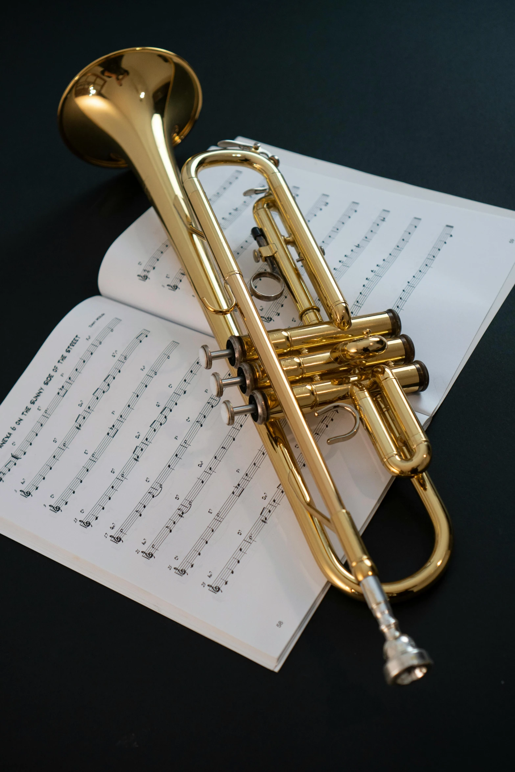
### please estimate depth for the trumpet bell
72.3 cm

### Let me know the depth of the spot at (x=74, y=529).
60.7 cm

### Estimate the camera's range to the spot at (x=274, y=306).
69.2 cm

